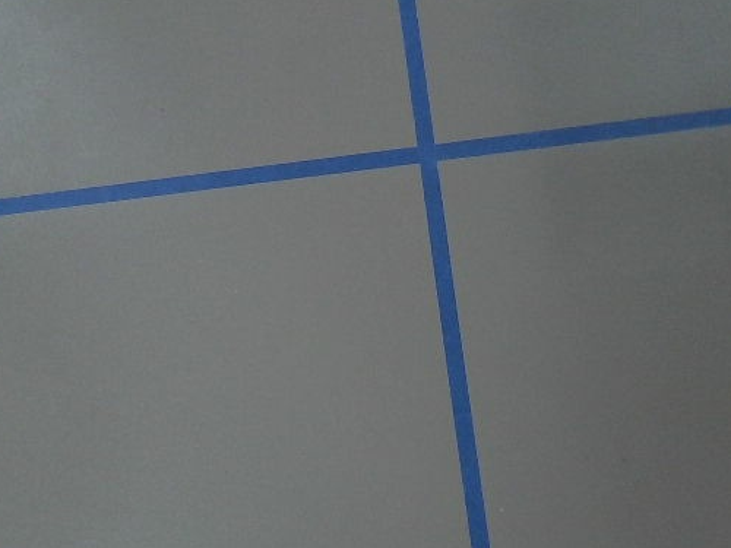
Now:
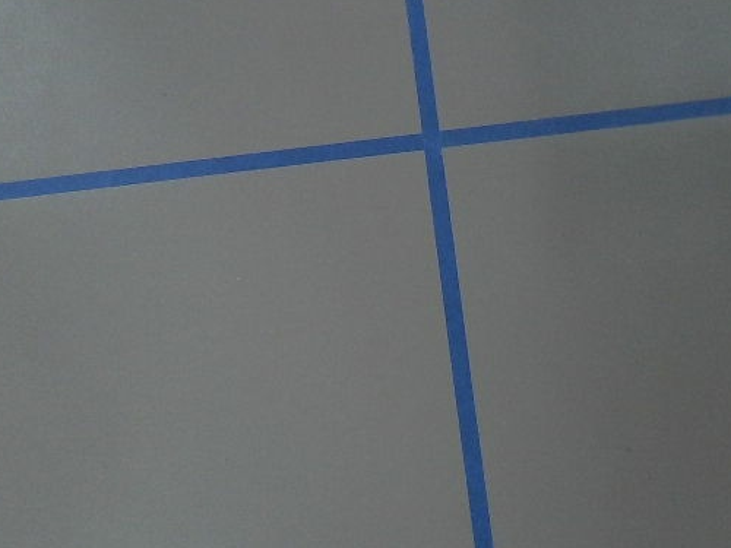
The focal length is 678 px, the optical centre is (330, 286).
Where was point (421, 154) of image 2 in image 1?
[417, 167]
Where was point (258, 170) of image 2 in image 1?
[255, 184]
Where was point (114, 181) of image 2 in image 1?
[113, 196]
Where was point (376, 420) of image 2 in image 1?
[374, 431]
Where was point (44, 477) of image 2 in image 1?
[44, 490]
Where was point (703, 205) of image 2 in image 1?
[697, 216]
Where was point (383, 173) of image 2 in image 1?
[379, 186]
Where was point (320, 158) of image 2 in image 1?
[317, 172]
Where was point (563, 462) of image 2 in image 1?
[560, 472]
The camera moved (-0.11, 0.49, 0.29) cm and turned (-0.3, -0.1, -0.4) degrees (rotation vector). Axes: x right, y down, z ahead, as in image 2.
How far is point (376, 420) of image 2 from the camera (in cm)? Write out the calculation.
Same point in image 1: (374, 431)
Lens distortion: small
With the camera's turn undone = (374, 431) rotated by (0.3, 0.1, 0.4) degrees = (374, 428)
Disparity in y = 428 - 420 = 8 px, too small to triangulate
Estimated depth ~ 37.6 cm
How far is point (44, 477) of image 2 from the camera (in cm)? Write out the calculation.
Same point in image 1: (44, 490)
Lens distortion: small
With the camera's turn undone = (44, 490) rotated by (0.3, 0.1, 0.4) degrees = (44, 484)
Disparity in y = 484 - 477 = 7 px, too small to triangulate
Estimated depth ~ 38.1 cm
